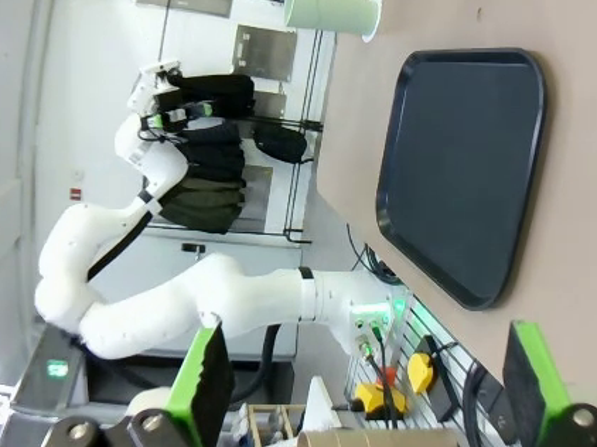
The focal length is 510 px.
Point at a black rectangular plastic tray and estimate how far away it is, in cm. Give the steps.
Pixel: (467, 118)
Edge pixels: (437, 283), (480, 50)
Apparent size = sqrt((480 - 437)^2 + (283 - 50)^2) = 237 px
Real size ≈ 26.4 cm
Depth = focal length * real size / apparent size = 510 * 26.4 / 237 = 56.8 cm
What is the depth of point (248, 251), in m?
4.461
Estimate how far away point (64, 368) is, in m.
4.380
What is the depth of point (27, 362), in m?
4.030
